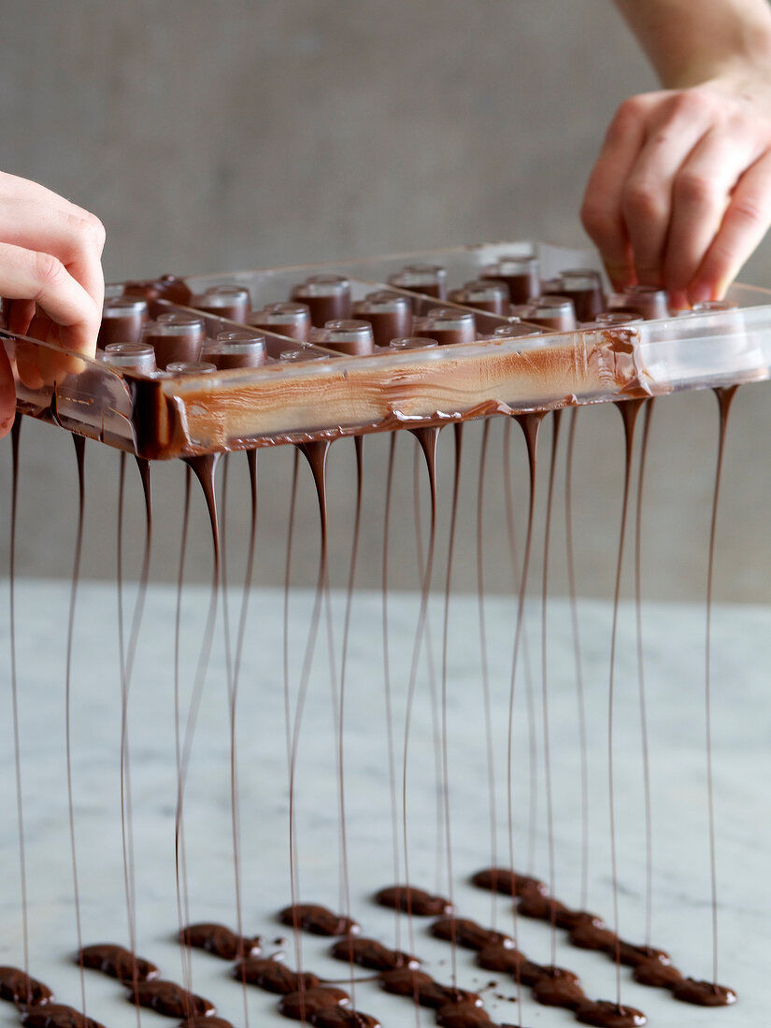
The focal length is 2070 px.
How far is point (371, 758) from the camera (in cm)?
116.0
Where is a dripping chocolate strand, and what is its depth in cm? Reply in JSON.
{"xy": [628, 441], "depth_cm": 86.3}
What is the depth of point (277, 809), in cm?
110.4
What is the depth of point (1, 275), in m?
0.754
